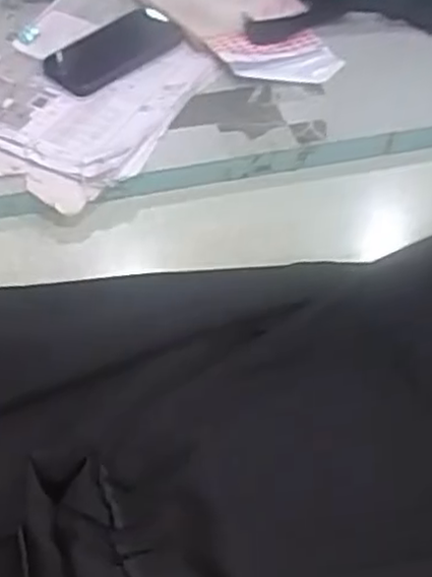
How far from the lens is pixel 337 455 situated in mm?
499

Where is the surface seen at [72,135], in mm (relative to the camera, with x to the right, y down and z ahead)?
(-142, -149, 718)

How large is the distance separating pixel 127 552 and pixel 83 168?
1.273 feet

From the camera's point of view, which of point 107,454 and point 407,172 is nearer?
point 107,454

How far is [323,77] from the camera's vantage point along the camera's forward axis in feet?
2.624

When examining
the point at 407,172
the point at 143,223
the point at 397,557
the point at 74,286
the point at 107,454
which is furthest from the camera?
the point at 407,172

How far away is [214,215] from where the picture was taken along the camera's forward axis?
0.723 m

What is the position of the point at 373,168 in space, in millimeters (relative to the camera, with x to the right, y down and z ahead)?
(157, -119, 762)

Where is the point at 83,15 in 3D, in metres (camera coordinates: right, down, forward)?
(-0.152, -0.307, 0.848)

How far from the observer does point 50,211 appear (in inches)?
26.65

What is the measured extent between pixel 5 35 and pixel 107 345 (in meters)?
0.455

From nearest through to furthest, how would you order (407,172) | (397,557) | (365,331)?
(397,557) < (365,331) < (407,172)

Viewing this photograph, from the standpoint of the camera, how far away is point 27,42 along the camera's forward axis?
0.830 metres

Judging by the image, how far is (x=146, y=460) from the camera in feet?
1.610

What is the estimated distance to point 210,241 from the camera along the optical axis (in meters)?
0.716

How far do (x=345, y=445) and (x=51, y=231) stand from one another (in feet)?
1.121

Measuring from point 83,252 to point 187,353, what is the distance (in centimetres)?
17.8

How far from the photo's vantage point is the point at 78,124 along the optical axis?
0.732 metres

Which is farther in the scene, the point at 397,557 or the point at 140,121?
the point at 140,121

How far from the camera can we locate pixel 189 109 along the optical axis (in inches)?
29.66

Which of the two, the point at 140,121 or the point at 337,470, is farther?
the point at 140,121

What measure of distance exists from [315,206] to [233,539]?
0.399m

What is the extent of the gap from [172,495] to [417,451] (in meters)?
0.173
